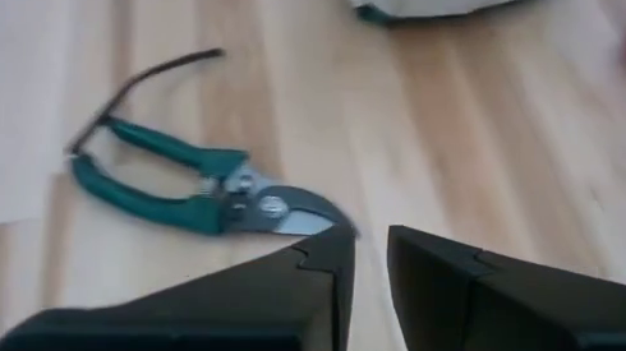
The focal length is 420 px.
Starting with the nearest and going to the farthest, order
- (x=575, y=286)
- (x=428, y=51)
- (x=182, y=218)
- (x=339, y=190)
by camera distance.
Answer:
(x=575, y=286), (x=182, y=218), (x=339, y=190), (x=428, y=51)

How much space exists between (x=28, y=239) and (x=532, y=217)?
28.1 centimetres

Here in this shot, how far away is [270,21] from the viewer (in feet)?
0.986

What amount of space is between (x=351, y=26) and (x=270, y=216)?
158 mm

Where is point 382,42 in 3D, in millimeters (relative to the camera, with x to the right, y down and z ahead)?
(50, -94, 292)

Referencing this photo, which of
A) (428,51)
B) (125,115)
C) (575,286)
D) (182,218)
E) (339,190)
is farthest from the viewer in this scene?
(428,51)

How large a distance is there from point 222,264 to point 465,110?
0.178 meters

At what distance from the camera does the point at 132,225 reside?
23.4cm

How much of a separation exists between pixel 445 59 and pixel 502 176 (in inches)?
3.70

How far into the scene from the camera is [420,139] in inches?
10.11

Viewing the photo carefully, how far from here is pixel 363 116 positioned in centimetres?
26.4

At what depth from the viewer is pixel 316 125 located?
26.1 cm

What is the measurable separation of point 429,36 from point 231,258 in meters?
0.205

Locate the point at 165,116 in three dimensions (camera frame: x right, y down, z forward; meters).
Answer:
(-0.093, -0.037, 0.265)

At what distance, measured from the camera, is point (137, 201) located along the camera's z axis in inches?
8.83

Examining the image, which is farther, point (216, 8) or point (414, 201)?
point (216, 8)

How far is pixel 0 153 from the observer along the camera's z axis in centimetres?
25.3

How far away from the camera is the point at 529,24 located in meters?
0.299

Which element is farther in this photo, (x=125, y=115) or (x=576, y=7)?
(x=576, y=7)

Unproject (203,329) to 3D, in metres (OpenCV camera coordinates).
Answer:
(-0.010, 0.014, 0.039)

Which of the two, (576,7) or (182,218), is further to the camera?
(576,7)

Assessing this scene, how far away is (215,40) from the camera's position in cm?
29.3

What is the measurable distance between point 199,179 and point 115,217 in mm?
50
